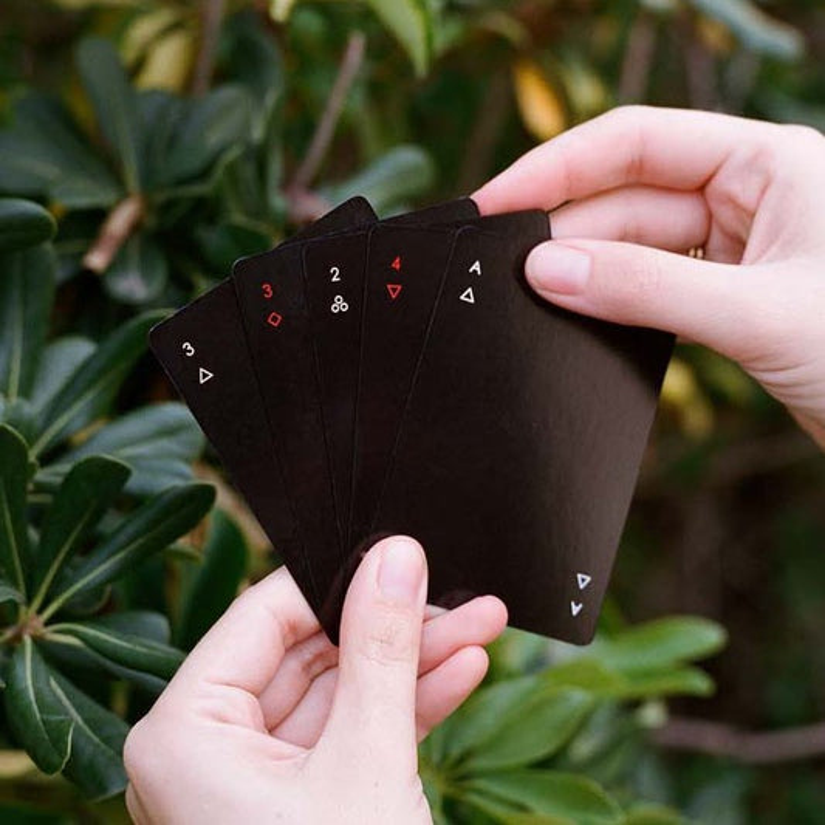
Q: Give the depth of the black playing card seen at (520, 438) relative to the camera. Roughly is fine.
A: About 46 cm.
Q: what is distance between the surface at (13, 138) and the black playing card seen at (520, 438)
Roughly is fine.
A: About 18 cm.
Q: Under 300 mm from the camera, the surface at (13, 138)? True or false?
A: False.
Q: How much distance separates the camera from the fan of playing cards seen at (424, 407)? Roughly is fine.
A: About 45 cm.
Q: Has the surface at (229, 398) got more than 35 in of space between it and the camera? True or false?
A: False.
